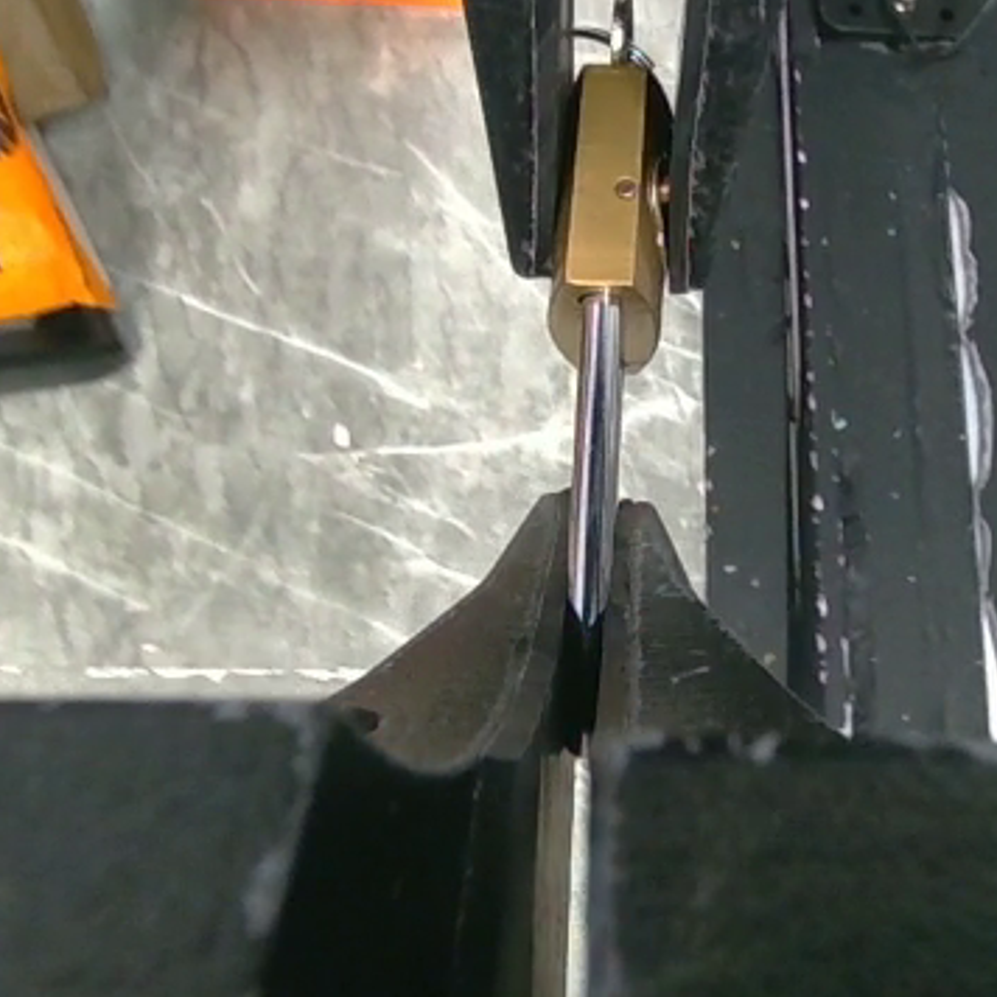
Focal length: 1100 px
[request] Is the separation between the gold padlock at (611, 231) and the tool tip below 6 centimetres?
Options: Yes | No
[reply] Yes
